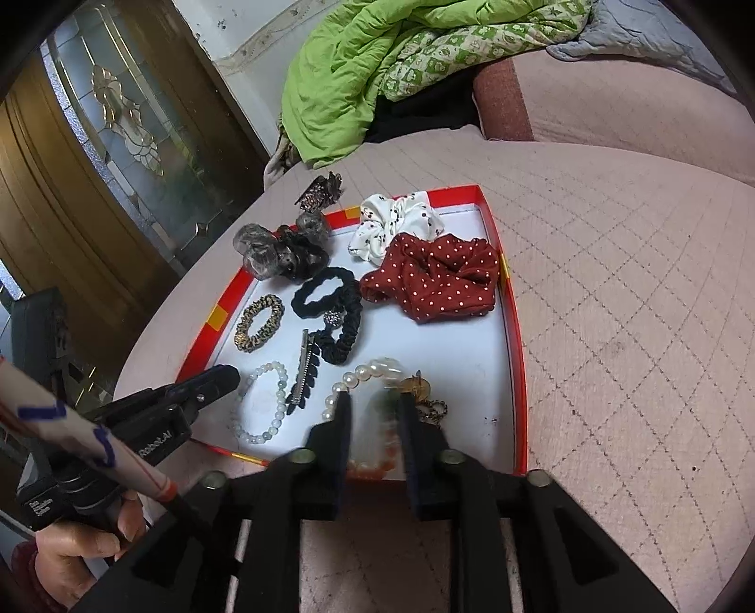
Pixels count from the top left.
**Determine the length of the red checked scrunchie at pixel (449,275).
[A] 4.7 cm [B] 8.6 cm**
[B] 8.6 cm

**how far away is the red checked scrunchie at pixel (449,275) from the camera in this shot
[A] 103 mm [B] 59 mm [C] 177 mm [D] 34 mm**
[C] 177 mm

